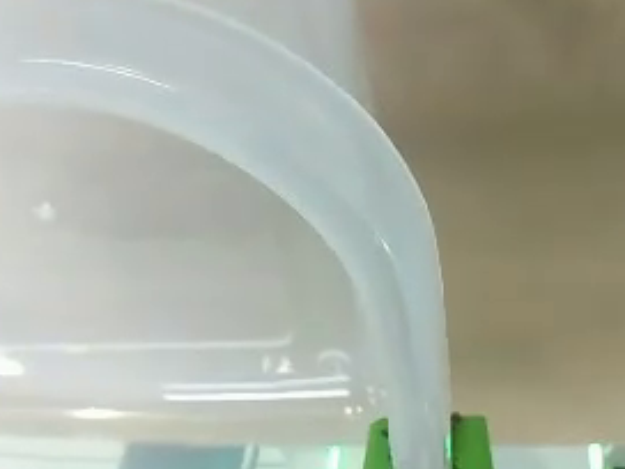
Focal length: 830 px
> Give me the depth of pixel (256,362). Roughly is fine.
~24 cm
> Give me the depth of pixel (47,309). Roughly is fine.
~24 cm
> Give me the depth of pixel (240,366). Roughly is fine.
~24 cm
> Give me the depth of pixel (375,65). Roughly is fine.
~18 cm
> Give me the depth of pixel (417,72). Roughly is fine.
~18 cm
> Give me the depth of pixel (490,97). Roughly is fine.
~18 cm
